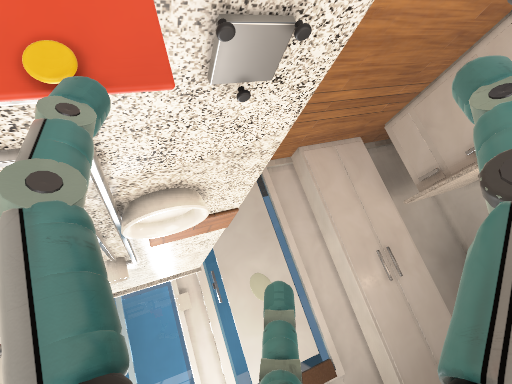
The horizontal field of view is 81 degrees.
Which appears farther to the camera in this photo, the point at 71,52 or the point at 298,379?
the point at 71,52

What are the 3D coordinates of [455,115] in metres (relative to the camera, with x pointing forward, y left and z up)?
(2.634, -1.768, 0.678)

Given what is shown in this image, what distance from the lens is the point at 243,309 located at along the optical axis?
251.6 cm

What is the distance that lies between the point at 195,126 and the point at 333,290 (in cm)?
272.8

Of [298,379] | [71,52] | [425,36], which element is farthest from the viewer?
[425,36]

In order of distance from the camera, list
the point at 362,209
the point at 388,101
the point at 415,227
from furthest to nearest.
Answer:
the point at 415,227 → the point at 362,209 → the point at 388,101

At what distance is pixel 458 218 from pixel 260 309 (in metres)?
2.64

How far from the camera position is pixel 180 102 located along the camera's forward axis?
454 millimetres

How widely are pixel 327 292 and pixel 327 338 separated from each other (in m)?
0.40

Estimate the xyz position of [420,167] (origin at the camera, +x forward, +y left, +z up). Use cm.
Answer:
(305.2, -169.0, 25.2)

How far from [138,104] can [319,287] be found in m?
2.75

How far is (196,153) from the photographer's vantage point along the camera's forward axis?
0.62 m

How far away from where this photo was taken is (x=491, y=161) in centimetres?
6.9

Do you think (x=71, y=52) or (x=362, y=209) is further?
(x=362, y=209)

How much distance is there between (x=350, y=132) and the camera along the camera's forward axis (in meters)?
3.25

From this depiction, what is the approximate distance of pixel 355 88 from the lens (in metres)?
2.43

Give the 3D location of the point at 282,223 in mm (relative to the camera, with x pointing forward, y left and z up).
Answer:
(2970, -265, -315)

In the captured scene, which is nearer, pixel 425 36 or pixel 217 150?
pixel 217 150

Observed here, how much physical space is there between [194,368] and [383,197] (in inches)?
95.35

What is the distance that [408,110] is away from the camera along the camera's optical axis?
3051 millimetres

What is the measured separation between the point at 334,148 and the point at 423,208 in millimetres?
1407

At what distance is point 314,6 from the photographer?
0.37m

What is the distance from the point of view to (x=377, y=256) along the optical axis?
2.87m
